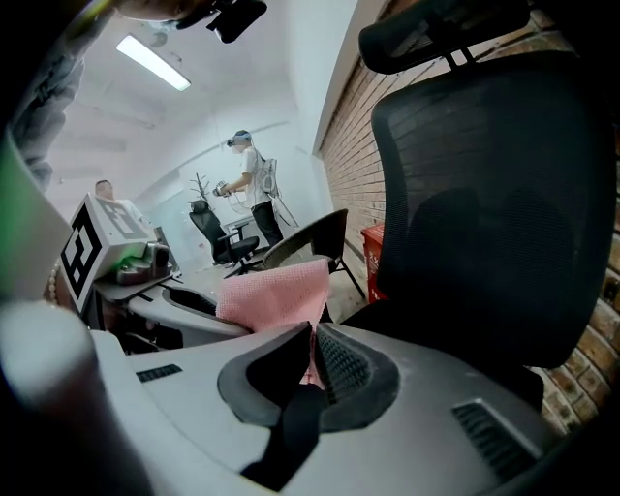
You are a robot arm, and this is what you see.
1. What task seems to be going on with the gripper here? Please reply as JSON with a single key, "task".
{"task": "handling a pink cloth"}
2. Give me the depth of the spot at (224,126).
About 2.0 m.
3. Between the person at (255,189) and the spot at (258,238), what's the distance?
About 0.7 m.
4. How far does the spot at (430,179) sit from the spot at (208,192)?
About 3.1 m.
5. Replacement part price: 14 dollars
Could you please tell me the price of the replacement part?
14 dollars
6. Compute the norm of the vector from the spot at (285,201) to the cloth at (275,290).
About 2.6 m.
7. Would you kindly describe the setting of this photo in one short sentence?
It is an indoor room with white walls and a brick-patterned wall.
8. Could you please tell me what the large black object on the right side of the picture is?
A mesh office chair
